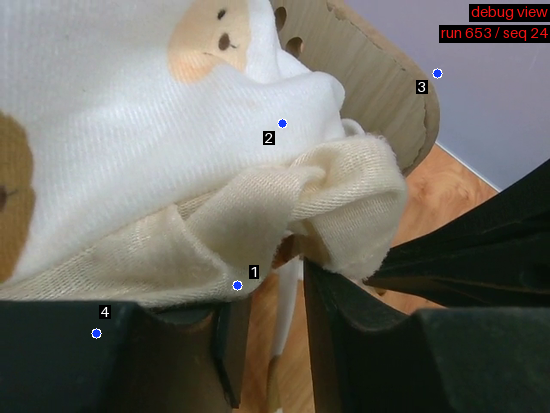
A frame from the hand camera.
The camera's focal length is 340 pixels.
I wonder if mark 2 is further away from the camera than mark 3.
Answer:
No
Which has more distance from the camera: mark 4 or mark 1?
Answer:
Mark 1 is further away.
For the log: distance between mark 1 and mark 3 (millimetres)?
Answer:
Roughly 490 mm.
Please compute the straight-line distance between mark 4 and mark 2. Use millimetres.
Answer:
They're about 71 mm apart.
